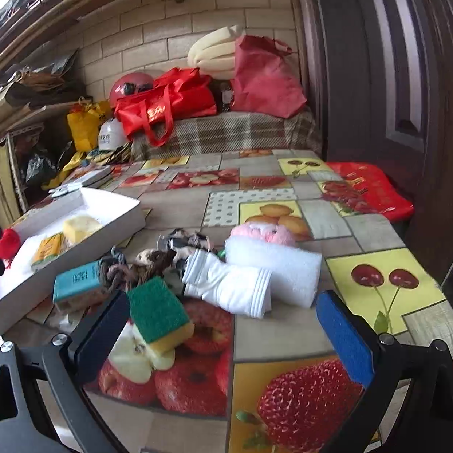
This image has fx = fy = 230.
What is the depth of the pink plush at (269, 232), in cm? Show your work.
Actual size: about 6.5 cm
Edge pixels: (235, 226), (294, 237)
Size in pixels = sqrt((294 - 235)^2 + (237 - 226)^2) = 60 px
Depth = focal length * actual size / size in pixels = 230 * 6.5 / 60 = 24.9 cm
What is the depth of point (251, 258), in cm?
19.8
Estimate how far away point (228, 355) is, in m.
0.16
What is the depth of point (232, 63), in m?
0.70
